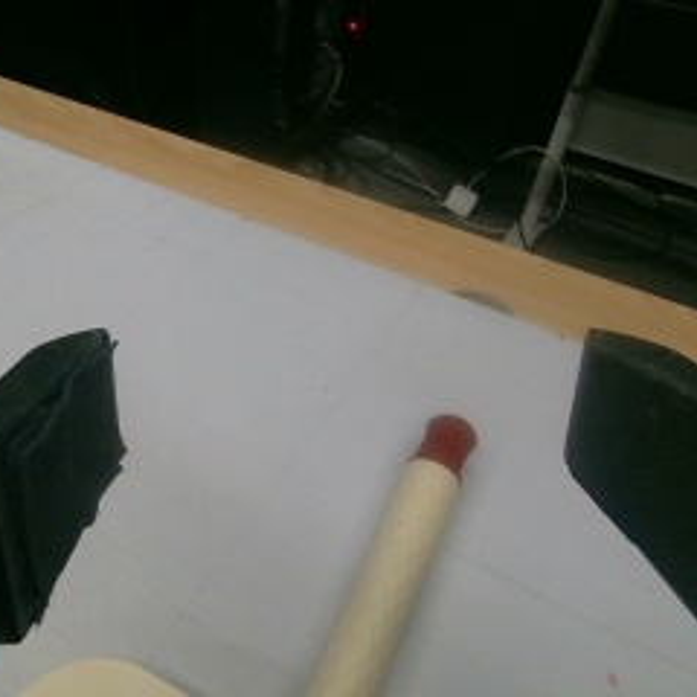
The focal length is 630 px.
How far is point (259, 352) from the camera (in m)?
0.313
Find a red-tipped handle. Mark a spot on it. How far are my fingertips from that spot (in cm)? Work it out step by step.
Where the fingertips would meet: pixel (341, 396), depth ≈ 11.2 cm
Red-tipped handle: pixel (405, 535), depth ≈ 22.2 cm
Forward = object depth - fingertip depth = 22.2 - 11.2 = 11.0 cm
Right of the fingertips ≈ 3.1 cm
Down from the fingertips ≈ 5.7 cm
Distance = √(forward² + right² + down²) = √(11.0² + 3.1² + 5.7²) = 12.8 cm
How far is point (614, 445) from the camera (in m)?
0.090
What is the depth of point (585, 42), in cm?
136.6
